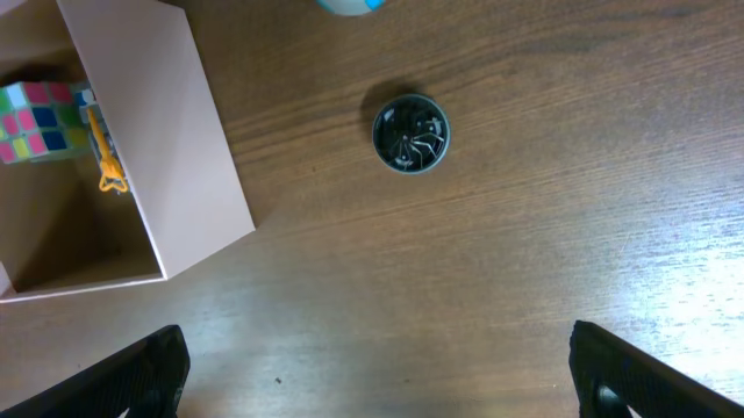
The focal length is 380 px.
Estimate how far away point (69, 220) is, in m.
0.364
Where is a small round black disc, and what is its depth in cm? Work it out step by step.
Position in the image: (409, 137)
Edge pixels: (388, 102), (434, 165)
Size in the image = √((434 - 388)² + (165 - 102)²) = 78 px
Real size ≈ 5.2 cm
Distance = focal length × real size / size in the image = 380 × 5.2 / 78 = 25.3 cm
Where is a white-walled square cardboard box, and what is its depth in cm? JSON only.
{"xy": [169, 146], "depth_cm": 27.2}
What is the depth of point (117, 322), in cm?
42.7
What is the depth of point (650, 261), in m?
0.255
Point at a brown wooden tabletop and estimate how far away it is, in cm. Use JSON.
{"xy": [500, 267], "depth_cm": 28.6}
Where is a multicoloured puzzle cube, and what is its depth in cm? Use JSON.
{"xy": [42, 122], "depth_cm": 30.8}
